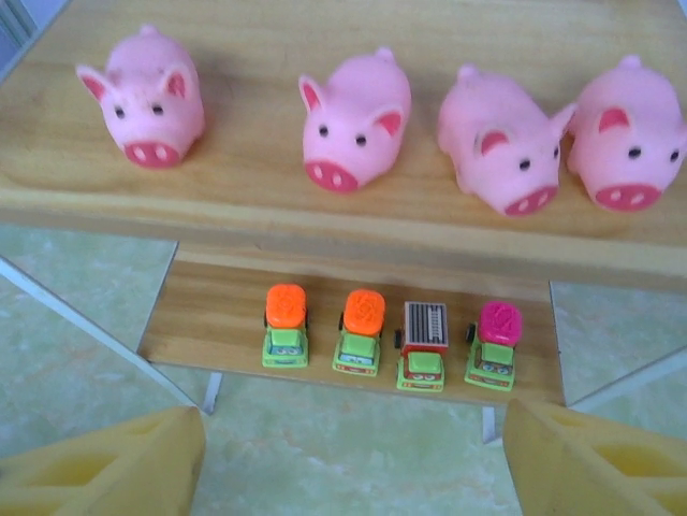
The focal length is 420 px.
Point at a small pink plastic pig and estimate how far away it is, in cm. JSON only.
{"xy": [146, 91], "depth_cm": 12.6}
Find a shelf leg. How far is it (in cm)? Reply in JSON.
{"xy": [213, 389], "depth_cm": 43.0}
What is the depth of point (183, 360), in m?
0.28
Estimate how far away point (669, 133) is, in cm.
11.6
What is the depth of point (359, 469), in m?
0.40
